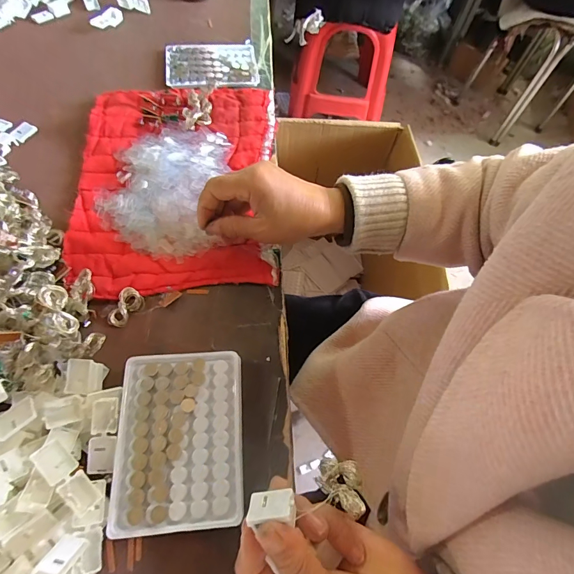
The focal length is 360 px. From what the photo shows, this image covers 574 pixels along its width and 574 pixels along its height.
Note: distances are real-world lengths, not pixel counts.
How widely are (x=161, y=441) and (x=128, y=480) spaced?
3.3 centimetres

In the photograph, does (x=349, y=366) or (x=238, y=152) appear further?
(x=238, y=152)

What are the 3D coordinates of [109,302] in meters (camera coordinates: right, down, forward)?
(-0.173, 0.015, 0.351)

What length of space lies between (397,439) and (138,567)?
24.6 centimetres

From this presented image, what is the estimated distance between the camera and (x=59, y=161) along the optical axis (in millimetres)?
427

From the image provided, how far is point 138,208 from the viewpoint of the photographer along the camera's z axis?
39.3cm

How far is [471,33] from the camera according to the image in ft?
5.62

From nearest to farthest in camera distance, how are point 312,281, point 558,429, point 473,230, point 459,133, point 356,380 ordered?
point 558,429 < point 473,230 < point 356,380 < point 312,281 < point 459,133

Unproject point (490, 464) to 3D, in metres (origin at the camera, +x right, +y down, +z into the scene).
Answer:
(0.101, 0.088, 0.178)

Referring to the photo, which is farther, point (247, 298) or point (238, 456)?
point (247, 298)

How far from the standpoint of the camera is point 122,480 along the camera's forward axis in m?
0.27

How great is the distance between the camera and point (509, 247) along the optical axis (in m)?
0.21

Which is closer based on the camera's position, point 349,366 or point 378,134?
point 349,366

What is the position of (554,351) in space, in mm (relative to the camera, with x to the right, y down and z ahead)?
(121, 29, 163)

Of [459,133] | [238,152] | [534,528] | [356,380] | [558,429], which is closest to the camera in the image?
[558,429]

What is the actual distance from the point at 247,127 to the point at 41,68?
312 millimetres

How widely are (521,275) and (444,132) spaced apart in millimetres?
1634

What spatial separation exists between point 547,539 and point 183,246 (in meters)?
0.36

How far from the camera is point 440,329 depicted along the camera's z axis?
1.270 feet

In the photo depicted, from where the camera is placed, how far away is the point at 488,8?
1673mm

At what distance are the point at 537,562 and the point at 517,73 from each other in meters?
2.22

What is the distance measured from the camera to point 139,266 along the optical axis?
0.37m

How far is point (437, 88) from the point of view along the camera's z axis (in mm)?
1682
